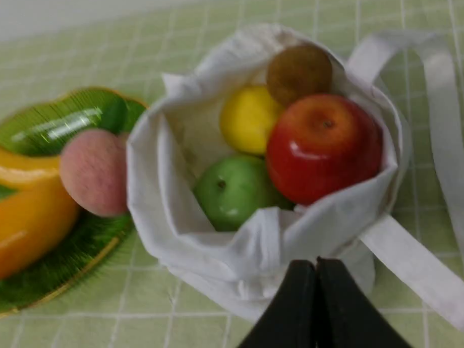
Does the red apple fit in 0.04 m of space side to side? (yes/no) no
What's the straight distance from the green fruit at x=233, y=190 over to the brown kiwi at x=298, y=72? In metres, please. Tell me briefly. 0.096 m or so.
